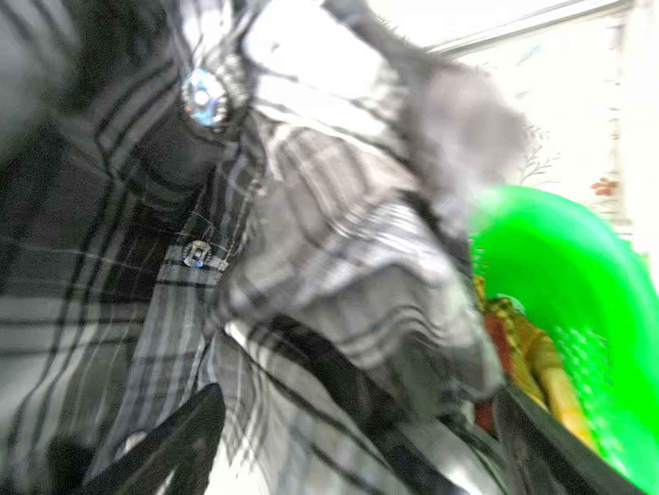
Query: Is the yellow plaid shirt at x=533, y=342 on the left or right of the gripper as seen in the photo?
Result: Right.
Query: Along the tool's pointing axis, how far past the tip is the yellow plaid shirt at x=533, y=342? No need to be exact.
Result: 8 cm.
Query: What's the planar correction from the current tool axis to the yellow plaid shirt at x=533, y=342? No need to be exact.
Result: Right: 11 cm, down: 5 cm.
